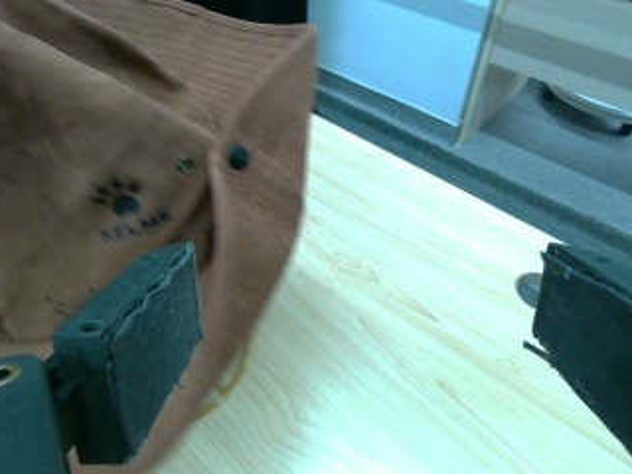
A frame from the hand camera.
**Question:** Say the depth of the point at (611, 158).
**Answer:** That's 1.576 metres.

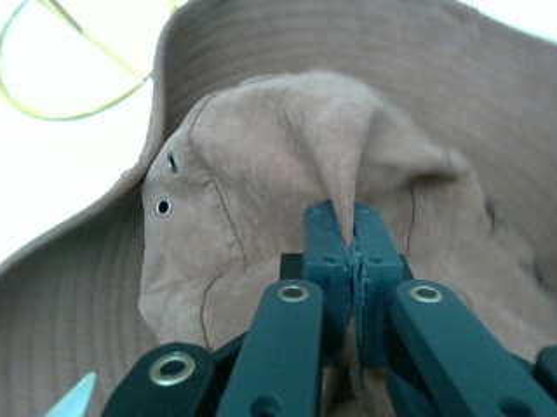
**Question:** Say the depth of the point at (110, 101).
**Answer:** That's 0.300 metres.

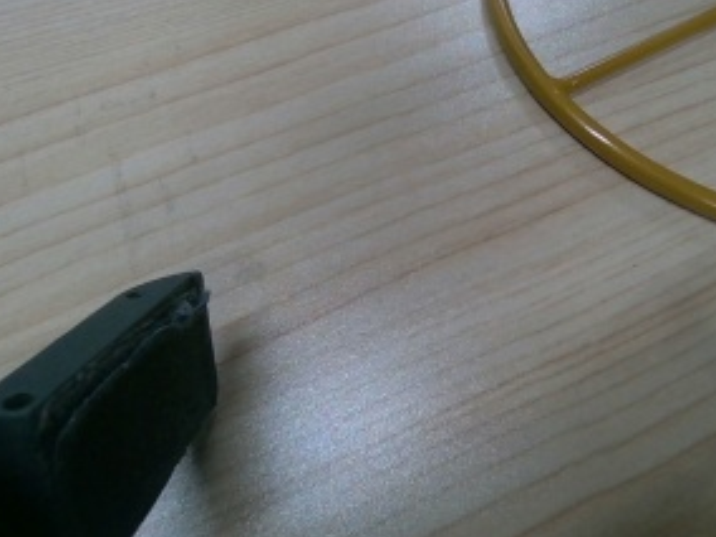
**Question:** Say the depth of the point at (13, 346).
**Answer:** That's 0.132 metres.

